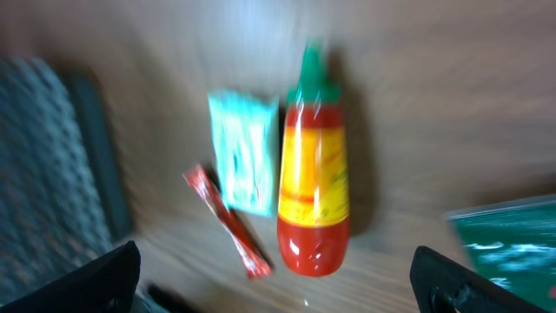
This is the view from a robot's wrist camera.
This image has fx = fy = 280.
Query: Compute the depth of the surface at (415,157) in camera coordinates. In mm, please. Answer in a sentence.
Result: The surface at (415,157) appears at a camera distance of 217 mm.
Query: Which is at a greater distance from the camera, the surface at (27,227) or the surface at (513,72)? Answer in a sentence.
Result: Between the surface at (27,227) and the surface at (513,72), the more distant from the lens is the surface at (27,227).
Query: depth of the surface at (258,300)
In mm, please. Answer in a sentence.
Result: The surface at (258,300) appears at a camera distance of 381 mm.
